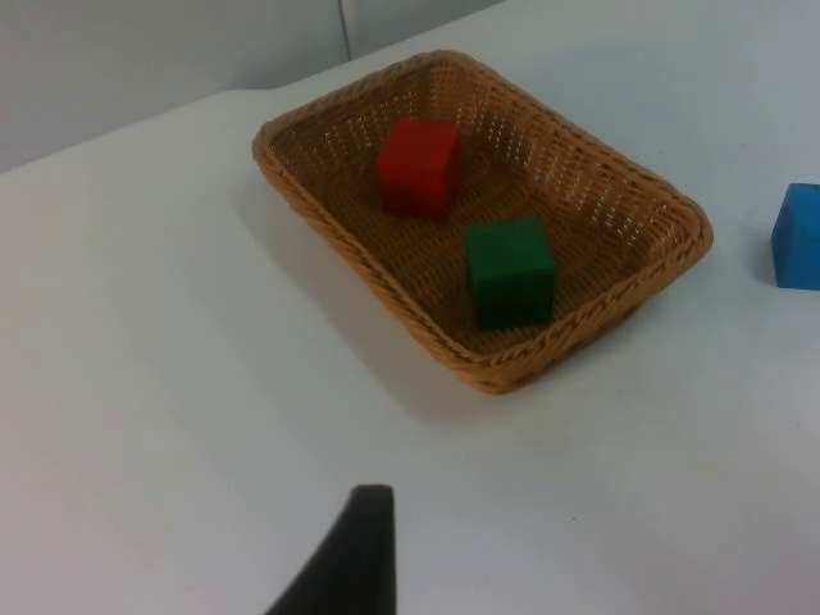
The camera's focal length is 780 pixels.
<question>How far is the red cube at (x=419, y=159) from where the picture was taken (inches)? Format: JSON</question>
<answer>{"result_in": 21.5}</answer>
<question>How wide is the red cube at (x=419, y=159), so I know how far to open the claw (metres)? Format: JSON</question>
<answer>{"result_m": 0.063}</answer>
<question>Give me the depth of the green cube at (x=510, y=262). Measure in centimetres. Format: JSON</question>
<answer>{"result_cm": 47.5}</answer>
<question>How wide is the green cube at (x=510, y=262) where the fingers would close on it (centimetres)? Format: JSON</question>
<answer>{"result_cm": 5.2}</answer>
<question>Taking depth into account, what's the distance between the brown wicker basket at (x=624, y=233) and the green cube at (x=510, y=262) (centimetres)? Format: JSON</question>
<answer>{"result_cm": 10.2}</answer>
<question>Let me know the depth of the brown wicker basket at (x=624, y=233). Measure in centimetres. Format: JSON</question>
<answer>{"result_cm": 52.9}</answer>
